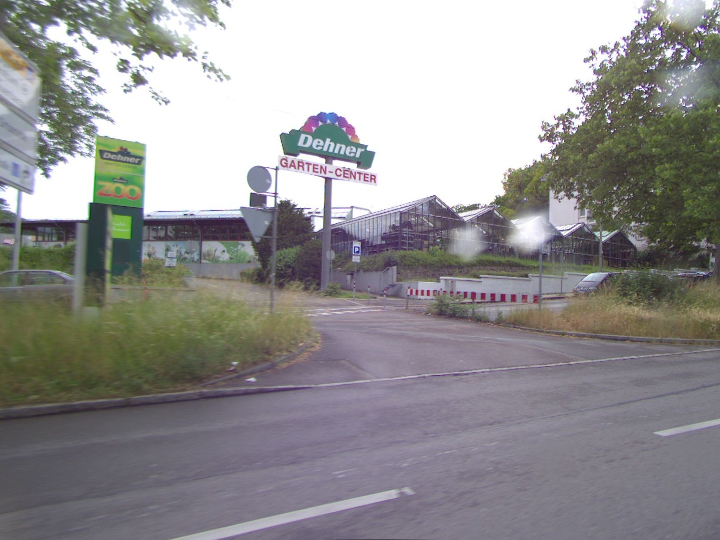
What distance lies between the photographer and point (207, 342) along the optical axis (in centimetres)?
703

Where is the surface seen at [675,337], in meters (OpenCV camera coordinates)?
(8.32, 1.70, 11.24)

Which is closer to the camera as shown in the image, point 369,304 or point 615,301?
point 615,301

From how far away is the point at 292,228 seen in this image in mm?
36349

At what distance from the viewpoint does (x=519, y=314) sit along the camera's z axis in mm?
13700

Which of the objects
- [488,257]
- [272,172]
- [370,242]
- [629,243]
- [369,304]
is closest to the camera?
[272,172]

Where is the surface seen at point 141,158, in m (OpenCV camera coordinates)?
(-10.10, -4.96, 21.19)

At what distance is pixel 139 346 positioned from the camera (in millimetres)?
6592

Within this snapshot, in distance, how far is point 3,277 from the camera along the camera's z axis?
24.4 feet

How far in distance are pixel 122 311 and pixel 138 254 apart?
595 inches

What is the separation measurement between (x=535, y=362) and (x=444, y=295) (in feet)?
26.9

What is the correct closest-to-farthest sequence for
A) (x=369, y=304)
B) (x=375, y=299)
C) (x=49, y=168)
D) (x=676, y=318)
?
(x=49, y=168), (x=676, y=318), (x=369, y=304), (x=375, y=299)

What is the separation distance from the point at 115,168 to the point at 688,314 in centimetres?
2267

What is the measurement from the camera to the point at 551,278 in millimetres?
31945

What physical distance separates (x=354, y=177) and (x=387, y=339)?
67.3 feet

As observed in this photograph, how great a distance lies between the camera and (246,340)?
296 inches

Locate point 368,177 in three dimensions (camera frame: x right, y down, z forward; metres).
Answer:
(0.61, -5.93, 29.81)

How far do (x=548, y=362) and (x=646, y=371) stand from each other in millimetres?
1620

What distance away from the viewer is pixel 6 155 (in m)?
6.92

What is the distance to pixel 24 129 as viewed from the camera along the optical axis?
7.41m

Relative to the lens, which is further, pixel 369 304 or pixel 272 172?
pixel 369 304

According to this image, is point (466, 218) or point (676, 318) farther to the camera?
point (466, 218)

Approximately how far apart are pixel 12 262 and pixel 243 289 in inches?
140
